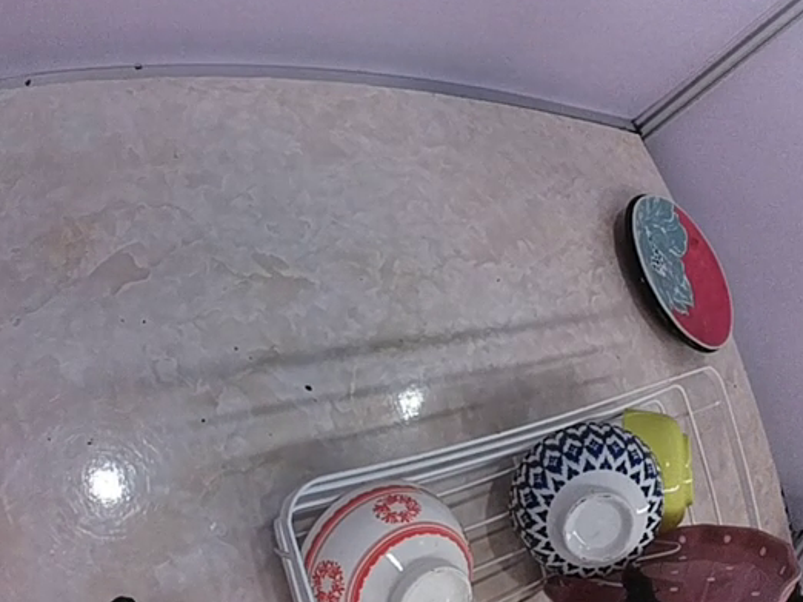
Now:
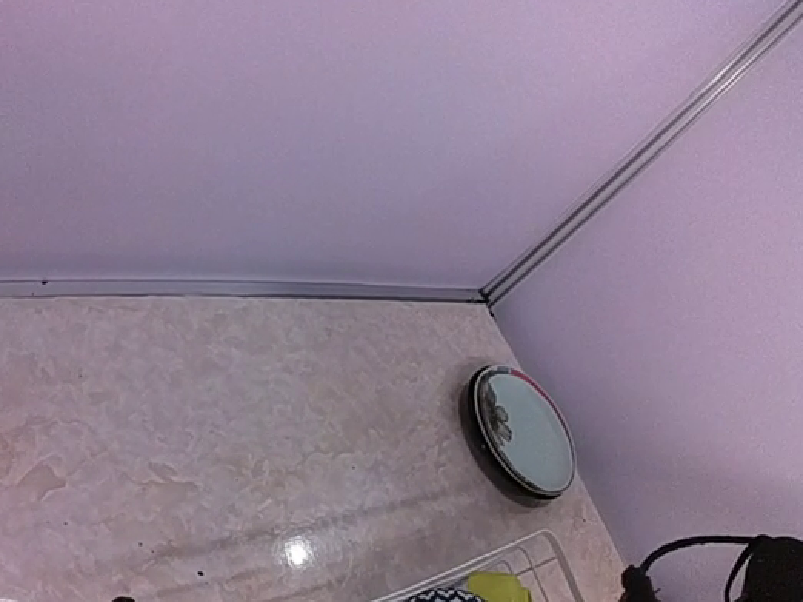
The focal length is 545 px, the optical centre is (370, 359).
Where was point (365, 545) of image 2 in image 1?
[507, 373]
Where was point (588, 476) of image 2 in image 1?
[742, 341]
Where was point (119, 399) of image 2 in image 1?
[221, 182]
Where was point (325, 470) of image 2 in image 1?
[466, 279]
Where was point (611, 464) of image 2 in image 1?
[764, 329]
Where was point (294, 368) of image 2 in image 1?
[433, 164]
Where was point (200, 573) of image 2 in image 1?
[308, 387]
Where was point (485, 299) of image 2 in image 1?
[637, 130]
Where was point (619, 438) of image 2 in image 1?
[776, 300]
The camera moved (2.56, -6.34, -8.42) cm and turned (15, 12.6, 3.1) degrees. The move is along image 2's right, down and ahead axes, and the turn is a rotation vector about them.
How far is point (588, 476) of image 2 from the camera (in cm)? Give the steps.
In image 1: (742, 341)
Lens distortion: too large to triangulate
Depth by eye ≈ 92.4 cm
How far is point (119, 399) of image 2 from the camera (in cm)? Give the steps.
In image 1: (221, 182)
Lens distortion: too large to triangulate
Depth by eye ≈ 47.1 cm
